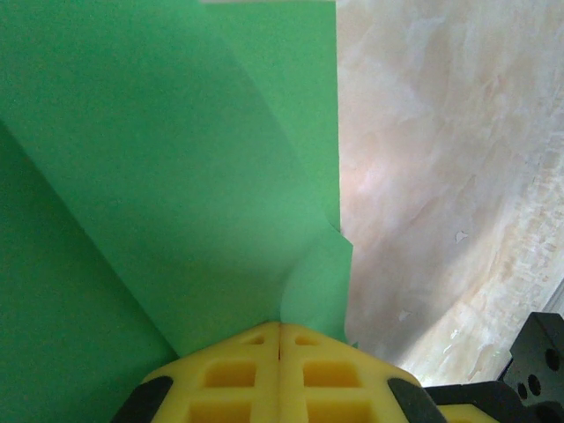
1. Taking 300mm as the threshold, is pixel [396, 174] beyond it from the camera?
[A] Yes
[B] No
[B]
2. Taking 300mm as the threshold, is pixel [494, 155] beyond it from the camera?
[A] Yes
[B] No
[B]
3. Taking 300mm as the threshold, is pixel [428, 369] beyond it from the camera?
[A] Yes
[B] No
[B]
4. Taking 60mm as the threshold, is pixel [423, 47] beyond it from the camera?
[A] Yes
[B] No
[A]
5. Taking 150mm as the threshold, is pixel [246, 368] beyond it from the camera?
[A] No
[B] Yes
[A]
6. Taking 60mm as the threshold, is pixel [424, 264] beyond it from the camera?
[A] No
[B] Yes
[B]
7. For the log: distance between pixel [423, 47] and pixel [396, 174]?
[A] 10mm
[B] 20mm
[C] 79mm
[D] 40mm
[D]
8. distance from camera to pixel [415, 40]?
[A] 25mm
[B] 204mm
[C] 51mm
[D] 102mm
[D]
